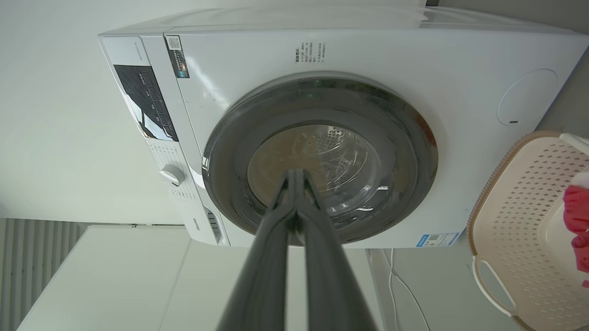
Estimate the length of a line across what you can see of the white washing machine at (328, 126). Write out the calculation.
Real span ≈ 80.6 cm
Opposite edges: (137, 126), (535, 126)
Apparent span = 535 - 137 = 398 px
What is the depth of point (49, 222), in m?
1.645
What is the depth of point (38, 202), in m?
1.528
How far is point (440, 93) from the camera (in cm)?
39.5
